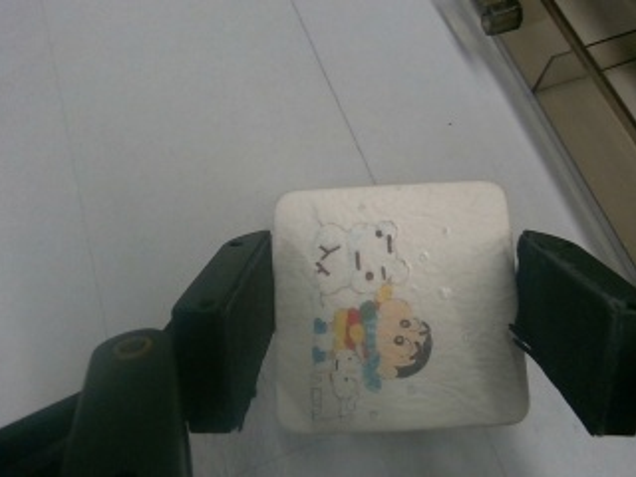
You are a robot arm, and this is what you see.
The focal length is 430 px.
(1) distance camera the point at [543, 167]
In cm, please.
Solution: 13.8
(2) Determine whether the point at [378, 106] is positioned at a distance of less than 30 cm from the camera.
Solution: Yes.
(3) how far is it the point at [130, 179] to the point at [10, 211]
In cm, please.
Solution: 3.8
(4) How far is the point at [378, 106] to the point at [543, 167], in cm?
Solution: 6.0
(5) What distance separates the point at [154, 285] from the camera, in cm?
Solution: 13.6
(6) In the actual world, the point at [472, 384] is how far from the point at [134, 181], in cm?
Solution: 12.2
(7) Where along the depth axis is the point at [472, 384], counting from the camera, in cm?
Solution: 8.2
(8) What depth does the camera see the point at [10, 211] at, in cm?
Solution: 14.8
